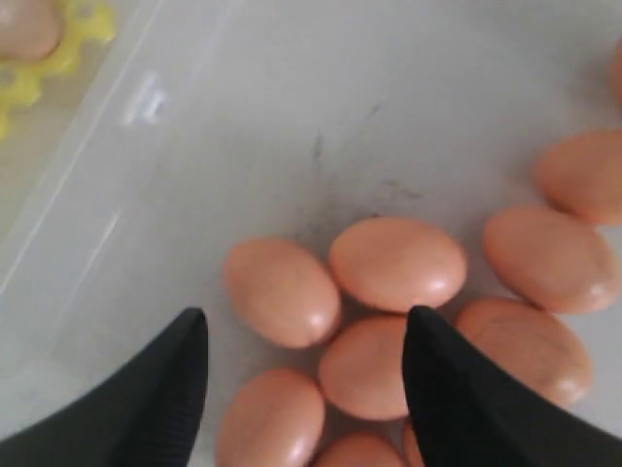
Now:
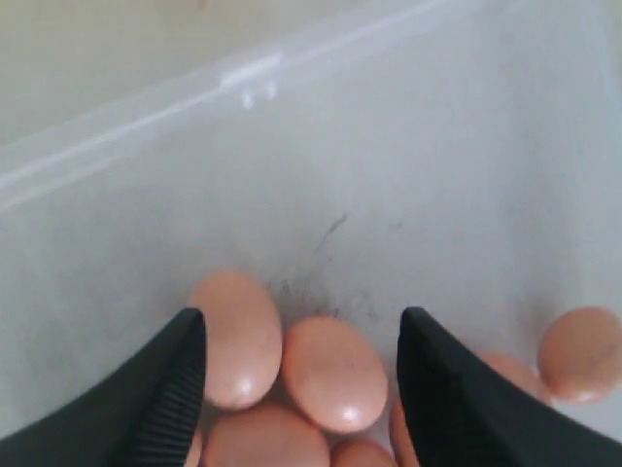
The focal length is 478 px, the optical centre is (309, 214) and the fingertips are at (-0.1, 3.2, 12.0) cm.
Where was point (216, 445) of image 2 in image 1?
[327, 377]
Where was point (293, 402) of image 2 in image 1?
[371, 308]
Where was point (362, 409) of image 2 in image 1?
[444, 280]
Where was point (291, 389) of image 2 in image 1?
[361, 301]
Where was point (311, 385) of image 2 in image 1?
[377, 288]
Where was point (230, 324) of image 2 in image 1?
[266, 283]
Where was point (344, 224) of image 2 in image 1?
[324, 142]
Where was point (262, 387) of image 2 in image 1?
[329, 314]
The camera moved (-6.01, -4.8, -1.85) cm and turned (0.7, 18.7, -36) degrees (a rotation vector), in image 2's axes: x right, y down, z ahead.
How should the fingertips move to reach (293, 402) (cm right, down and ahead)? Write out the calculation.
Same point in image 1: (371, 308)
Lens distortion: small
Corrected for the turn = (371, 308) rotated by (-0.7, -18.7, 36) degrees = (152, 287)
Disparity in x = 152 − 293 = -141 px
Pixels from centre = 152 − 309 = -157 px
Depth = (focal length × move right − pixels from centre × move ahead) ÷ disparity = (478 × (-6.01) − (-157) × (-1.85)) ÷ (-141) = (-2872.78 − 290.45) ÷ (-141) = -3163.23 ÷ (-141) = 22.4 cm
Right of the camera = (x − centre x) × depth ÷ focal length = (293 − 309) × 22.4 ÷ 478 = -0.7 cm
Down from the camera = (y − centre y) × depth ÷ focal length = (402 − 214) × 22.4 ÷ 478 = 8.8 cm
Offset = (right, down, depth) − fingertips = (-0.7, 8.8, 22.4) − (-0.1, 3.2, 12.0) = (-0.6, 5.6, 10.4) cm
Would closing now pinch that exact spot? no
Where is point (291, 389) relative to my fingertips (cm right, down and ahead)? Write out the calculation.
Same point in image 1: (361, 301)
Lens distortion: small
Corrected for the turn = (361, 301) rotated by (-0.7, -18.7, 36) degrees = (147, 275)
Disparity in x = 147 − 291 = -144 px
Pixels from centre = 147 − 309 = -162 px
Depth = (focal length × move right − pixels from centre × move ahead) ÷ disparity = (478 × (-6.01) − (-162) × (-1.85)) ÷ (-144) = (-2872.78 − 299.7) ÷ (-144) = -3172.48 ÷ (-144) = 22.0 cm
Right of the camera = (x − centre x) × depth ÷ focal length = (291 − 309) × 22.0 ÷ 478 = -0.8 cm
Down from the camera = (y − centre y) × depth ÷ focal length = (389 − 214) × 22.0 ÷ 478 = 8.1 cm
Offset = (right, down, depth) − fingertips = (-0.8, 8.1, 22.0) − (-0.1, 3.2, 12.0) = (-0.7, 4.9, 10.0) cm
Would closing now pinch that exact spot? no
